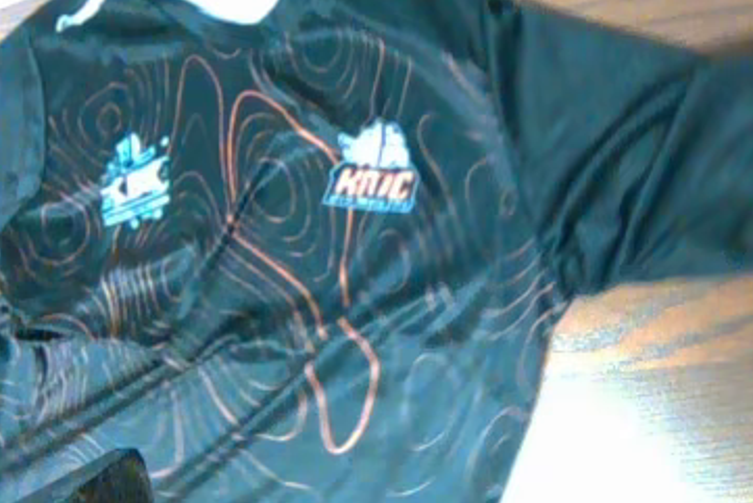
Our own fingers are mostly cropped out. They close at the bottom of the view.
(1) Compute the distance along the gripper's forward axis from the finger tips to the sleeve seen at <691, 161>.
Solution: about 0.290 m
(2) How far ahead of the fingertips, in the direction they point, is the fabric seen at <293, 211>?
Solution: about 0.369 m
(3) Looking at the gripper, is the fabric off to its left or its right?
Solution: left
(4) Gripper needs to go left or right to reach the sleeve seen at <691, 161>?
Solution: right
